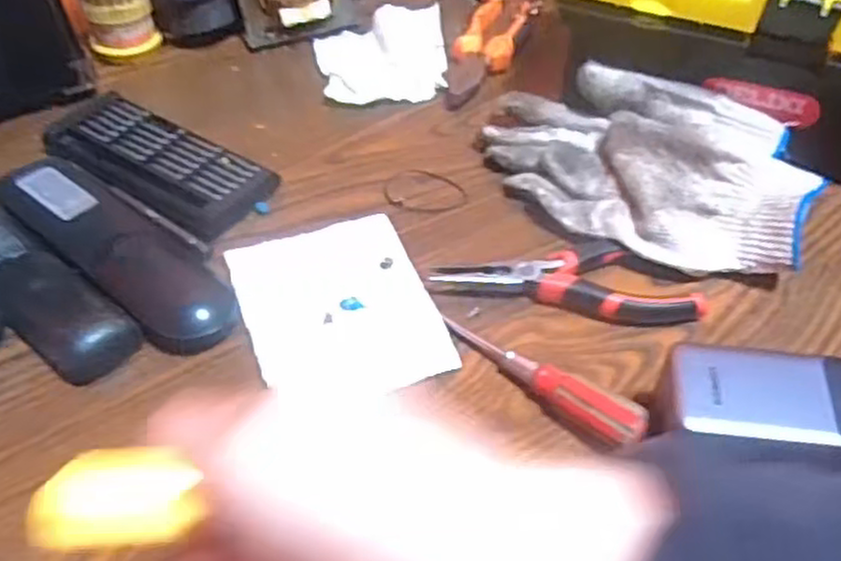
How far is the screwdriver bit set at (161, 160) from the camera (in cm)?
48.0
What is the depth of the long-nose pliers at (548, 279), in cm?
43.8
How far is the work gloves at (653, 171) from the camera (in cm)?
46.9
